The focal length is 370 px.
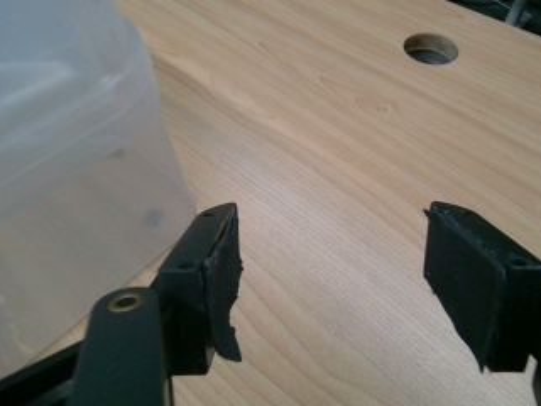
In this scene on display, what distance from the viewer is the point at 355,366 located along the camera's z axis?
0.596 ft

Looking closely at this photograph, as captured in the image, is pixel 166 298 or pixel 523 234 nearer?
pixel 166 298

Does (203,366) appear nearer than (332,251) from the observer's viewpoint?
Yes

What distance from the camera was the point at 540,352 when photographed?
6.5 centimetres

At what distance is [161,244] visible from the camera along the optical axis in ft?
0.735

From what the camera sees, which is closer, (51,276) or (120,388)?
(120,388)

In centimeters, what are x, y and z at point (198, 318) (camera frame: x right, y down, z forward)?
(-1.4, 2.3, 7.3)

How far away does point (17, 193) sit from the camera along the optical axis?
0.139m

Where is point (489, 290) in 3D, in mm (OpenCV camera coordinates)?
(43, 17, 69)

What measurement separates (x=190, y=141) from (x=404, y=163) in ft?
0.512

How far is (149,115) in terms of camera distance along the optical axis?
161mm

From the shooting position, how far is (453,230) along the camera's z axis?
84 millimetres

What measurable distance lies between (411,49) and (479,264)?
12.40 inches

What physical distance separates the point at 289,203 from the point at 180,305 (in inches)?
6.71

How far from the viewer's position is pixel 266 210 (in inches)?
9.37

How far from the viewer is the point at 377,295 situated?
7.91 inches

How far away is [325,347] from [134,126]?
5.50 inches
